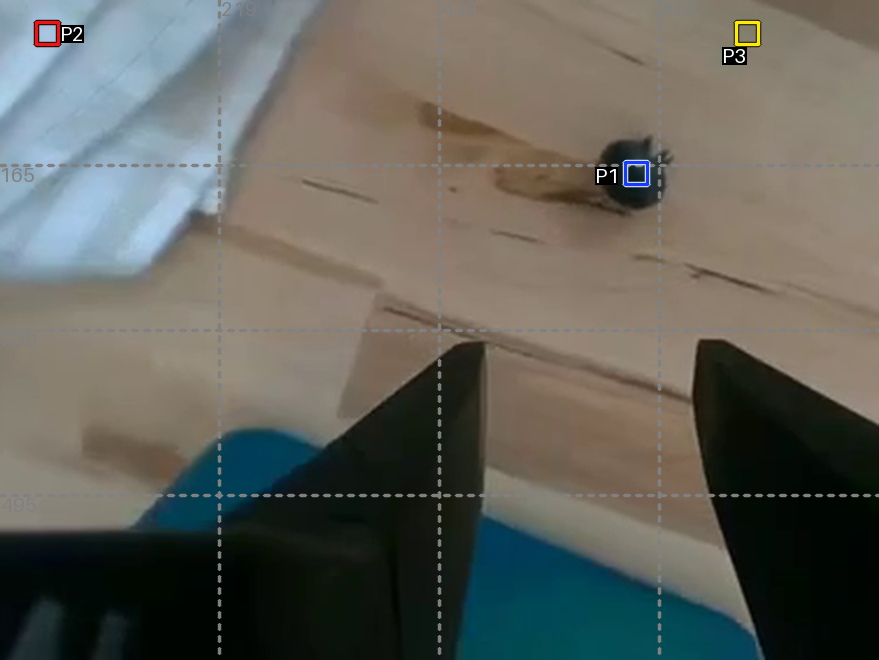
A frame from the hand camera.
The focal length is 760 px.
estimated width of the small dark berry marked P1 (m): 0.014
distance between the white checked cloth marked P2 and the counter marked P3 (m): 0.134
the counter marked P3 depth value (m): 0.151
